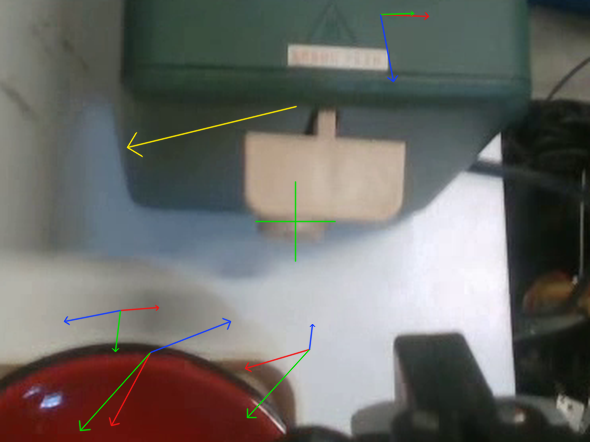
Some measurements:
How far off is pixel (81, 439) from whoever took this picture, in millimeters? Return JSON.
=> {"value_mm": 373}
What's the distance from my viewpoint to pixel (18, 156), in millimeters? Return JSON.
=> {"value_mm": 425}
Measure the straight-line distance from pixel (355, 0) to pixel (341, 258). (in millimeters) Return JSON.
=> {"value_mm": 165}
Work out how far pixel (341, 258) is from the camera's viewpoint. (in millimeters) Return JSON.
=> {"value_mm": 434}
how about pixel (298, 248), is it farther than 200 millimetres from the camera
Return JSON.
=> {"value": true}
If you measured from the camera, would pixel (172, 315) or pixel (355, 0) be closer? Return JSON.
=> {"value": "pixel (355, 0)"}
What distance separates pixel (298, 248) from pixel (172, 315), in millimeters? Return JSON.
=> {"value_mm": 64}
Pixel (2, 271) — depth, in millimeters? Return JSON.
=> {"value_mm": 411}
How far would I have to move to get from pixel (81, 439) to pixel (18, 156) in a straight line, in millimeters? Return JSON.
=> {"value_mm": 131}
